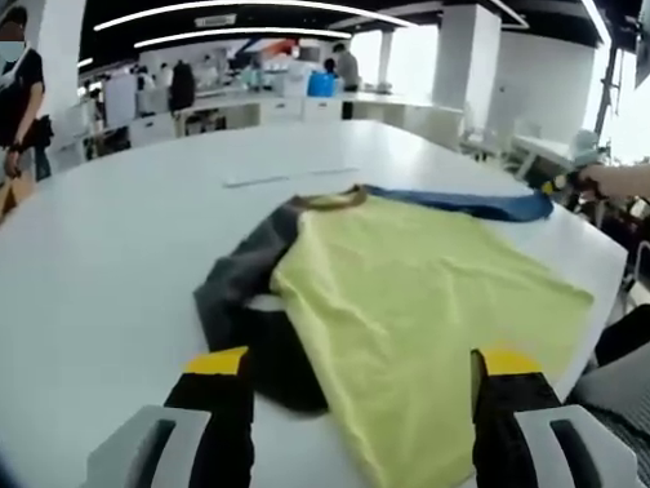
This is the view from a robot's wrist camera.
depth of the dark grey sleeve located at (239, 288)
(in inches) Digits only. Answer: 10.0
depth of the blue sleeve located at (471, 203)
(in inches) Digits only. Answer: 17.2
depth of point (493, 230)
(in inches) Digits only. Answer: 15.1
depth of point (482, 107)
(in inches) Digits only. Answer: 132.4
